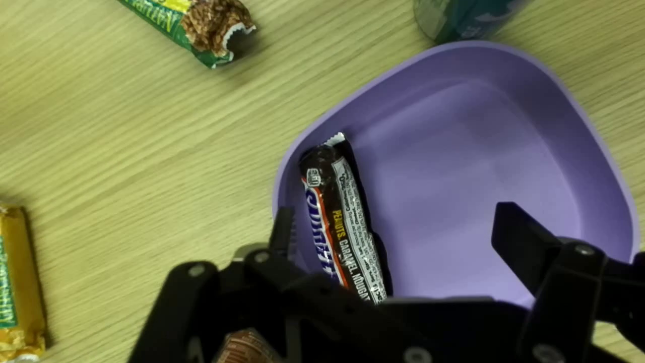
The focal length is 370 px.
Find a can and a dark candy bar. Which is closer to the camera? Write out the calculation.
Can: pixel (453, 20), depth: about 18.6 cm
Dark candy bar: pixel (348, 246), depth: about 22.0 cm
Depths: 18.6 < 22.0
Answer: can
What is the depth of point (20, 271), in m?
0.260
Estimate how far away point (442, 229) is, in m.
0.242
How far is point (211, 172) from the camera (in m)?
0.254
